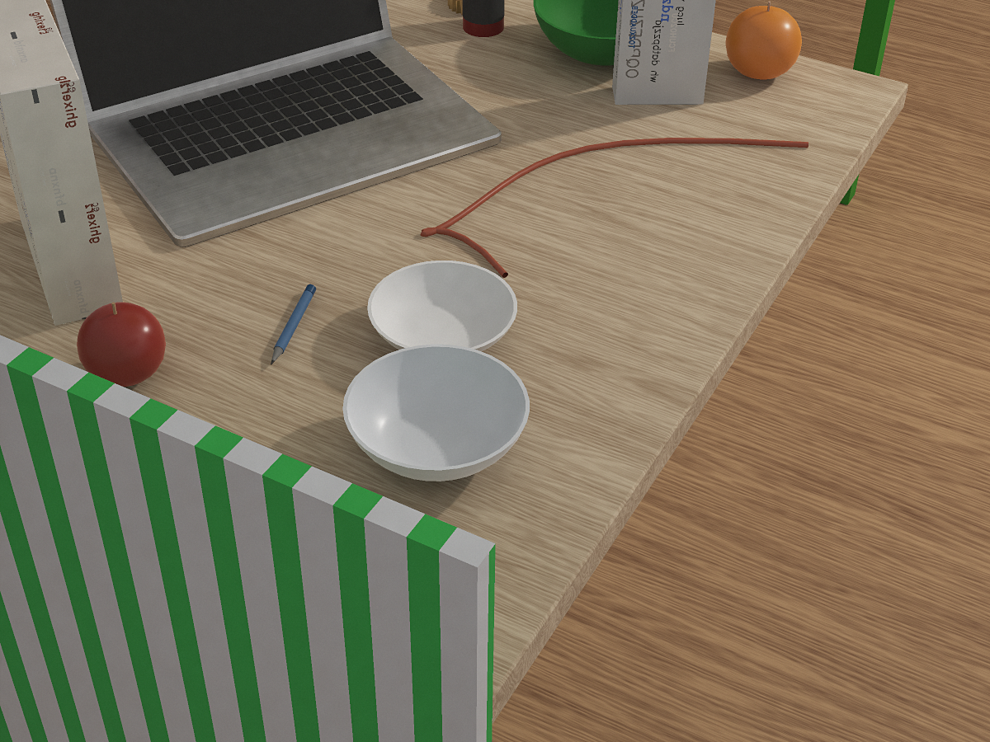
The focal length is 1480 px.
Which one is farther, camera-wise: the surface at (723, 30) or the bowl @ (436, 411)? Farther: the surface at (723, 30)
camera to the surface at (470, 340) distance pls
Answer in feet. Roughly 4 feet from the viewpoint.
How far is the surface at (723, 30) located from the bowl @ (436, 411), in feet? ~8 feet
Depth of the pen @ (293, 321) from the viewer, in feet? I'd estimate 4 feet.
I want the one farther from the camera, the surface at (146, 67) or the surface at (411, 348). The surface at (146, 67), I'd say.
What depth would a depth sensor at the camera report for the surface at (256, 216), in feet? It's about 4 feet away.
Depth to the surface at (390, 326), please. Answer in feet. Roughly 4 feet from the viewpoint.
what depth is the surface at (119, 134) at
Answer in feet. Approximately 5 feet.
